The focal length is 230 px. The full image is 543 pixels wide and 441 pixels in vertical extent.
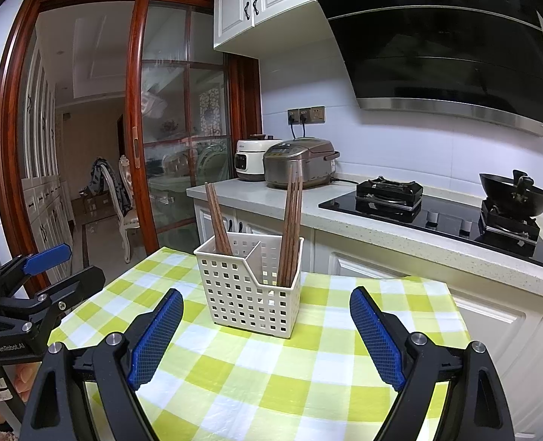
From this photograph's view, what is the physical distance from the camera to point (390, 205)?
26.76 inches

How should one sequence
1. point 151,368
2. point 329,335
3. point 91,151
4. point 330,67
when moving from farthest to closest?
point 91,151 > point 330,67 > point 329,335 > point 151,368

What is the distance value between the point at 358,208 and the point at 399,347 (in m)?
0.648

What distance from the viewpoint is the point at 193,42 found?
1.097 meters

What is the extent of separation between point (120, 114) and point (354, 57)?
5.643 meters

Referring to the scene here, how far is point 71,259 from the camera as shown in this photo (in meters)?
2.140

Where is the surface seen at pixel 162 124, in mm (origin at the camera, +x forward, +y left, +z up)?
(1143, 616, 554)

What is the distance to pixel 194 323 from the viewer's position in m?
0.378

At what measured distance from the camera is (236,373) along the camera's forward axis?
27.7 cm

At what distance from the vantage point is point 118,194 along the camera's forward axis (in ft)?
6.467

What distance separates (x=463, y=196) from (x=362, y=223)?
2.044ft

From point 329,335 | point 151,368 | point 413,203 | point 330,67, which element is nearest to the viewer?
point 151,368

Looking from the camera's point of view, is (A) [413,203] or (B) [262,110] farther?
(B) [262,110]

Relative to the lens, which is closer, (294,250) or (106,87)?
(294,250)

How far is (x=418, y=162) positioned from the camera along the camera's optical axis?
88.3 centimetres

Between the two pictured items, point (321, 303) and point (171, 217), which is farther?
point (171, 217)

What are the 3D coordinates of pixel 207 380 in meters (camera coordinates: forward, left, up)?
(0.261, 0.090, -0.224)

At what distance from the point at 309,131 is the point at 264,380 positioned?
125.3cm

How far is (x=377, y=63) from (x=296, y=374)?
3.371 ft

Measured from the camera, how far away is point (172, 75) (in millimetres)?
1085

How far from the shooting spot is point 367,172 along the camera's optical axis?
1083mm

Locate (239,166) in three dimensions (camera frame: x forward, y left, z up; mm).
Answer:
(1235, 175, 296)

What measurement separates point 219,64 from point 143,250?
2.044m
